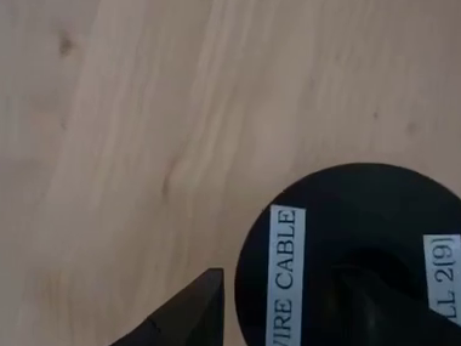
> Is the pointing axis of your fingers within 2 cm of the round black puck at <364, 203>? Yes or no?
No.
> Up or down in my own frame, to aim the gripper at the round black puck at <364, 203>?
Up.
